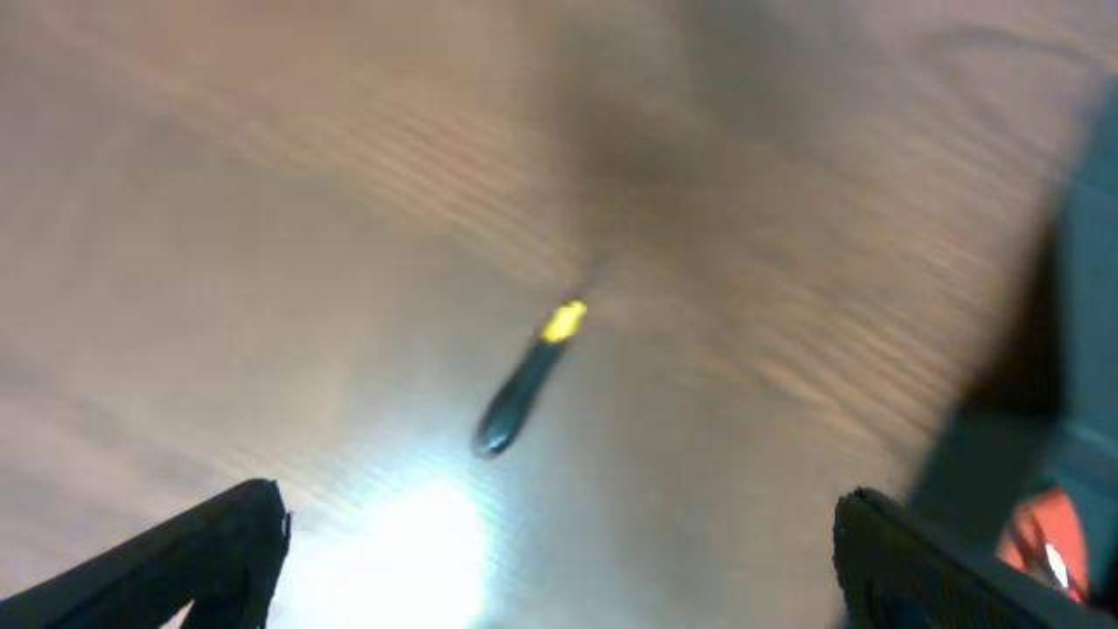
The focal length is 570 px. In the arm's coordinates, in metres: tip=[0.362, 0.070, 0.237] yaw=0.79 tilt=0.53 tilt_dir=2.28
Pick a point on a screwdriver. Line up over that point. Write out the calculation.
Screwdriver: pixel (510, 407)
Where the gripper would land: (541, 402)
Offset right in the image ≈ -0.017 m
Offset up in the image ≈ -0.001 m
Image right, in the arm's axes = (cos(yaw), sin(yaw)) = (cos(0.79), sin(0.79)) = (0.704, 0.710)
Image up, in the arm's axes = (-sin(yaw), cos(yaw)) = (-0.710, 0.704)
Move = offset right * image right + offset up * image up = -0.017 * (0.704, 0.710) + (-0.001) * (-0.710, 0.704) = (-0.011, -0.013) m
New position = tip + move = (0.362, 0.070) + (-0.011, -0.013) = (0.351, 0.057) m
Length of the move = sqrt((-0.011)^2 + (-0.013)^2) = 0.017 m
Lined up already (within 0.02 m)? 0.017 < 0.02, so yes
